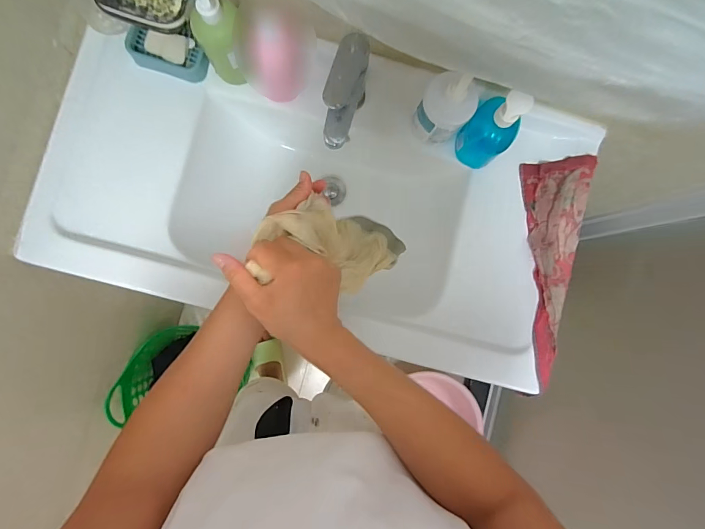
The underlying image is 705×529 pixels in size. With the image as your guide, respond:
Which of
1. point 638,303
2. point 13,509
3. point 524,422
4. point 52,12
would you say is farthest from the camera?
point 524,422

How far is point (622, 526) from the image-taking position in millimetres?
911

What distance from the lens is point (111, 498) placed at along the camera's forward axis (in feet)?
0.927

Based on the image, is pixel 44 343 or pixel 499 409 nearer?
pixel 44 343

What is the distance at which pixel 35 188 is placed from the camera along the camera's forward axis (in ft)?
1.909

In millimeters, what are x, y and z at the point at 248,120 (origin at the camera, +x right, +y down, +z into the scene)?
(-208, -286, 745)

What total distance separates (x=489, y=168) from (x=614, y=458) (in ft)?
2.707

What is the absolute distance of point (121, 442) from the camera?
32.1 centimetres

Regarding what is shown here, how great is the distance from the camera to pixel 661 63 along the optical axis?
0.283 metres

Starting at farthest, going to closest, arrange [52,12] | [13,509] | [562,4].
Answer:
[13,509]
[52,12]
[562,4]

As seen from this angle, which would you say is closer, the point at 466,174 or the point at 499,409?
the point at 466,174

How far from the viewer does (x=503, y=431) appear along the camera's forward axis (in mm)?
1279

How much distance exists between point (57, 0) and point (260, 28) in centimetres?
28.7

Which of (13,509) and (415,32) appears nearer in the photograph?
(415,32)

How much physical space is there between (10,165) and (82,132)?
109mm

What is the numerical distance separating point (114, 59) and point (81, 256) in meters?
0.327

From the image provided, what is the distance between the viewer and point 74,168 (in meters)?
0.602

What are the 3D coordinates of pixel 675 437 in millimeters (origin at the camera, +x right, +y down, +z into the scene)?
(691, 369, 800)

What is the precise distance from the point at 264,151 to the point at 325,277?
1.710 feet

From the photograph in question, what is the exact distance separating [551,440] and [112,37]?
1430 millimetres

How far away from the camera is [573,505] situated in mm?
1047

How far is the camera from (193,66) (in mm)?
619

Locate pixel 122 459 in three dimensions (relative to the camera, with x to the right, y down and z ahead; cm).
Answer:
(-18.9, 16.1, 30.9)
